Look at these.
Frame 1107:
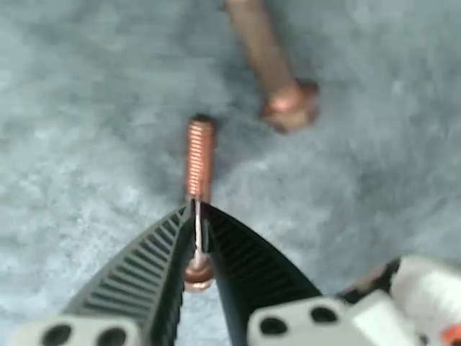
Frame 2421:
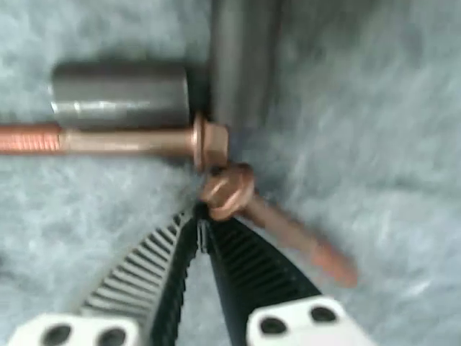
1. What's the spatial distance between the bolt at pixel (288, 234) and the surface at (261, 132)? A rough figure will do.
Just about 4 cm.
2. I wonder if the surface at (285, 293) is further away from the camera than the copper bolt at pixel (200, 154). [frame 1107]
no
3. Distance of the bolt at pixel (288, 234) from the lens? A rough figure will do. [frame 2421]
The camera is 12 cm from the bolt at pixel (288, 234).
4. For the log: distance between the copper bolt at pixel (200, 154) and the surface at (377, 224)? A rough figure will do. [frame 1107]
About 9 cm, straight-line.
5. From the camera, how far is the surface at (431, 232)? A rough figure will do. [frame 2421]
It's roughly 13 cm from the lens.
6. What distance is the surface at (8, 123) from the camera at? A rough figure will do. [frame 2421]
I'd estimate 11 cm.
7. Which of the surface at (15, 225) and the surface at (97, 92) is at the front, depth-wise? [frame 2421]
Closer: the surface at (97, 92)
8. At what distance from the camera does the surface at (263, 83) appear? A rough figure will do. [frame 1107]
The surface at (263, 83) sits about 9 cm away.
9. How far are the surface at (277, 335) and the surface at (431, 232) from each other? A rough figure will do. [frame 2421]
Just about 9 cm.
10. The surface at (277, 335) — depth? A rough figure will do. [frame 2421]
Around 7 cm.
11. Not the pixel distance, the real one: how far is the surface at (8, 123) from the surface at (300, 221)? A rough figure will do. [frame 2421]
I'd say 11 cm.
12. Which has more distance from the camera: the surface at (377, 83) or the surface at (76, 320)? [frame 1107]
The surface at (377, 83) lies farther out.
